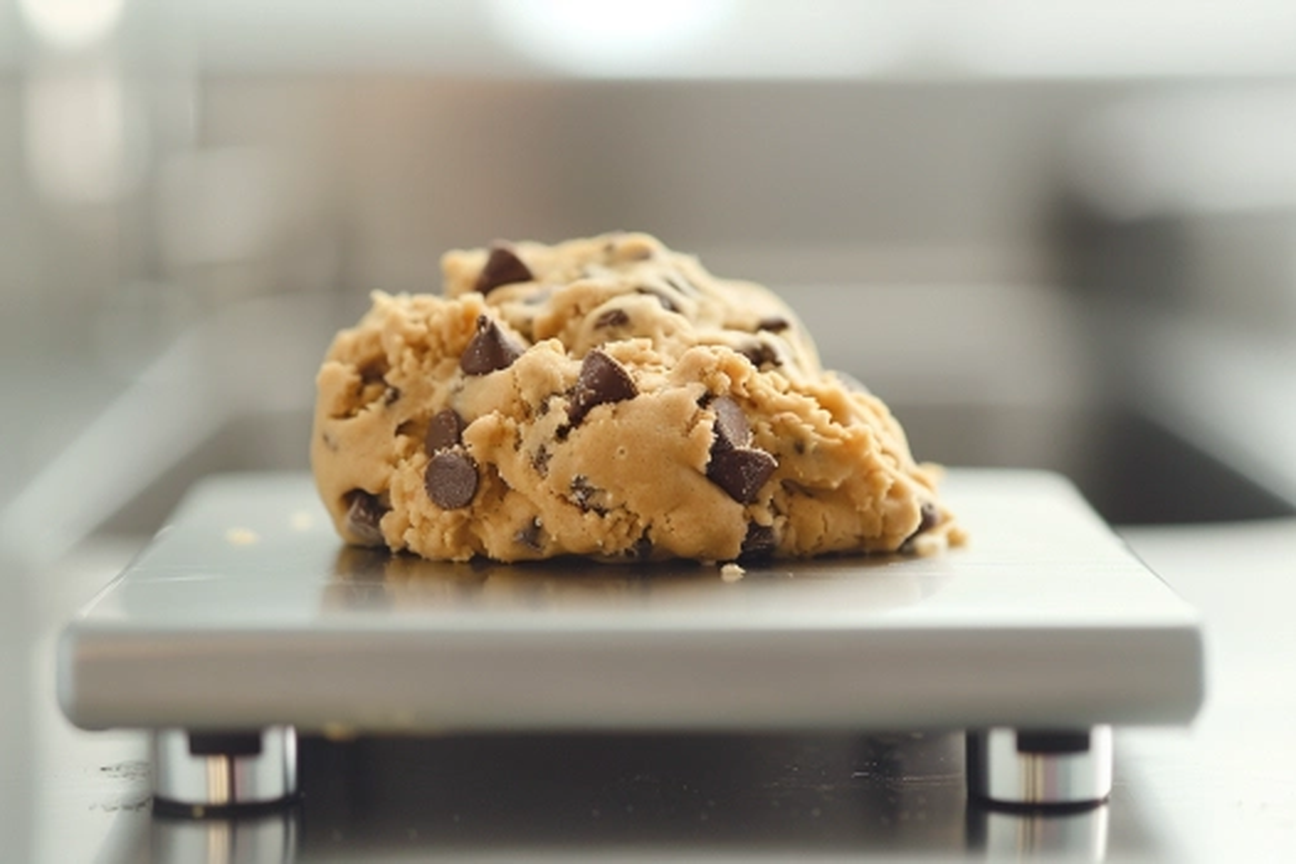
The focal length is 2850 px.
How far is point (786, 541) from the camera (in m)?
0.48
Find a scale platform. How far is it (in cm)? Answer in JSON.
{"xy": [633, 648], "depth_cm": 41.5}
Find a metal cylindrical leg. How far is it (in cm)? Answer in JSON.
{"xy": [1040, 766], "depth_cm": 42.8}
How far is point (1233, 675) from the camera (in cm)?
53.1
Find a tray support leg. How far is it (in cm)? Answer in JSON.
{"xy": [223, 768], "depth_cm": 42.7}
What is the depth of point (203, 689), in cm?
41.6
